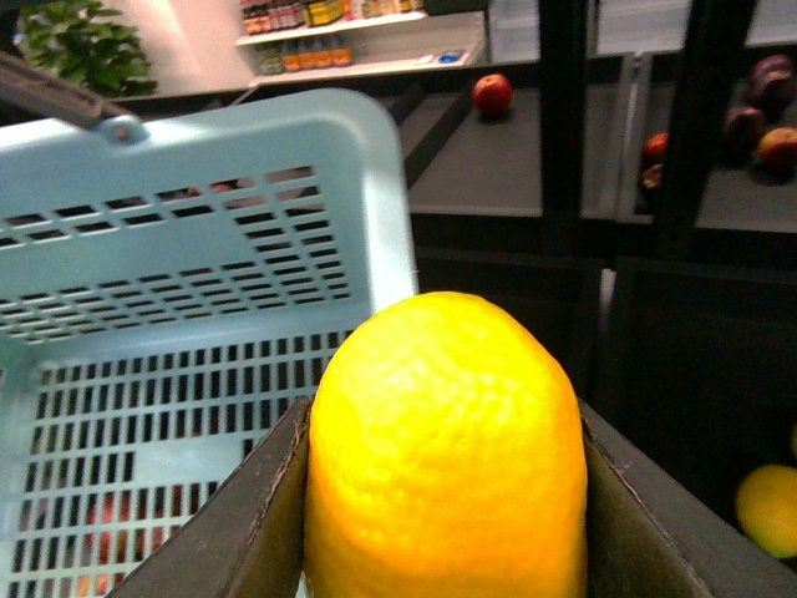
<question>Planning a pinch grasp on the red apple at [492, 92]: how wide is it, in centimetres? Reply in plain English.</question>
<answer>Side to side, the width of the red apple at [492, 92] is about 10.4 centimetres.</answer>
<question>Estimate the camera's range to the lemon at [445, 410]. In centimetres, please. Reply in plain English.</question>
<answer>The z-distance from the camera to the lemon at [445, 410] is 7.2 centimetres.</answer>
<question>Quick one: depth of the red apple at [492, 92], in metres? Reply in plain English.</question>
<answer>Looking through the camera, the red apple at [492, 92] is about 1.253 metres away.</answer>
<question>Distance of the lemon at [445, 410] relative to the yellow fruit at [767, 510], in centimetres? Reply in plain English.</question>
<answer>The estimated distance from the lemon at [445, 410] to the yellow fruit at [767, 510] is 55.3 centimetres.</answer>
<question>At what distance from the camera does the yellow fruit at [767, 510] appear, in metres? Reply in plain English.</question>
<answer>The yellow fruit at [767, 510] has a depth from the camera of 0.466 metres.</answer>
